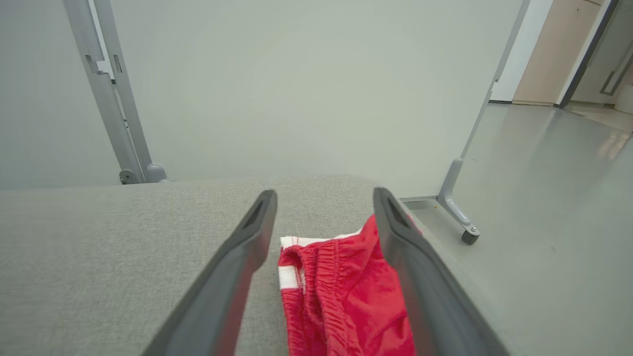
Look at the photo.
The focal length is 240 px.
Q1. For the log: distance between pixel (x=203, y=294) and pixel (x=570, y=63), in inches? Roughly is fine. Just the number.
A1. 178

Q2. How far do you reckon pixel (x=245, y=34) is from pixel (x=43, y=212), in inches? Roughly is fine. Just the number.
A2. 18

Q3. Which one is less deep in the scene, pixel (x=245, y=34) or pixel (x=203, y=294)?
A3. pixel (x=203, y=294)

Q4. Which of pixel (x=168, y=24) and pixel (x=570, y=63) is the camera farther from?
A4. pixel (x=570, y=63)

